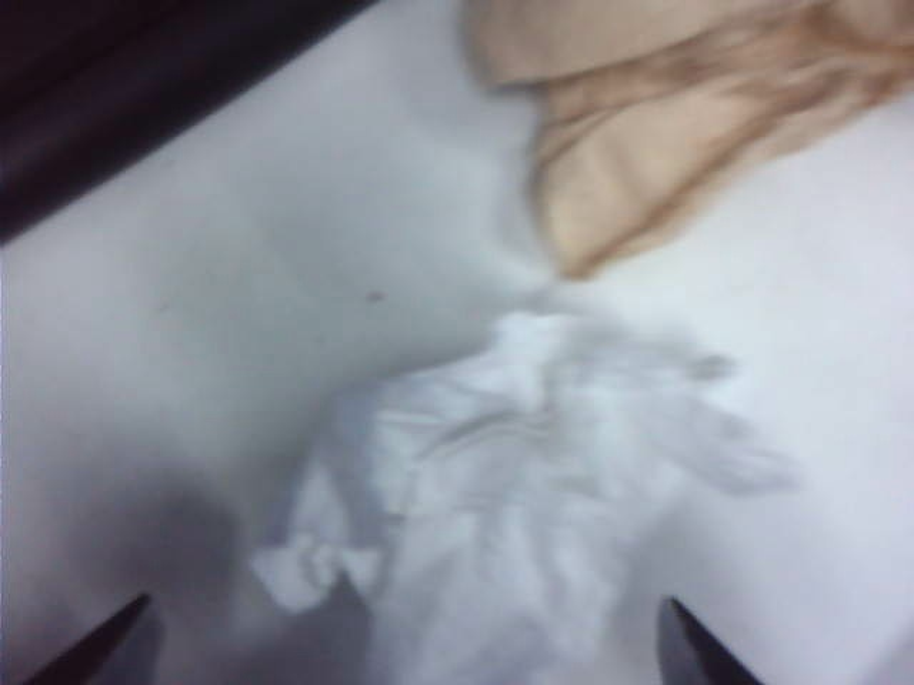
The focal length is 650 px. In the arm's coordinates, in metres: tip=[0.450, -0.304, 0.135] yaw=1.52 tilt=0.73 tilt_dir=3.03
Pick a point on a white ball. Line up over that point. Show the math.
White ball: pixel (529, 487)
Going straight down, the gripper lands at: (412, 573)
Error right in the image: about 0.023 m
Error up in the image: about 0.017 m
Image right, in the arm's axes = (cos(yaw), sin(yaw)) = (cos(1.52), sin(1.52)) = (0.051, 0.999)
Image up, in the arm's axes = (-sin(yaw), cos(yaw)) = (-0.999, 0.051)
Move = error right * image right + error up * image up = 0.023 * (0.051, 0.999) + 0.017 * (-0.999, 0.051) = (-0.016, 0.024) m
Goal = tip + move = (0.450, -0.304) + (-0.016, 0.024) = (0.434, -0.280) m
Distance to move = sqrt((-0.016)^2 + 0.024^2) = 0.029 m
Already lined up (within 0.02 m)? 0.029 >= 0.02, so no
